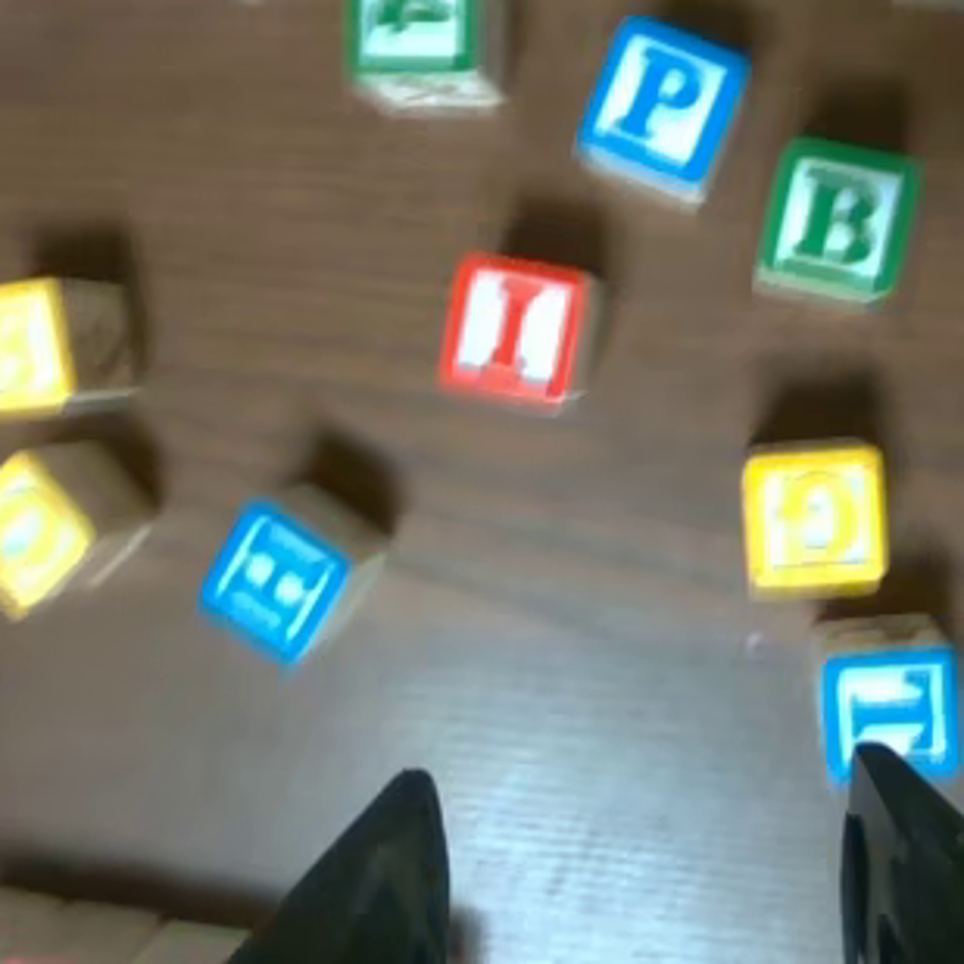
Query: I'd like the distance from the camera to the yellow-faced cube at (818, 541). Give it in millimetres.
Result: 230 mm
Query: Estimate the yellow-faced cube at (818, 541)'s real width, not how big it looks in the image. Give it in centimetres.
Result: 3.1 cm
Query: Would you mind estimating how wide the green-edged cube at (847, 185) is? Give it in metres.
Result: 0.030 m
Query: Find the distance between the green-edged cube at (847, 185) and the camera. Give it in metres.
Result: 0.221 m
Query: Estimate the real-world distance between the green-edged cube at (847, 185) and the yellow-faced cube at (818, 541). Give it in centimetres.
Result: 7.9 cm
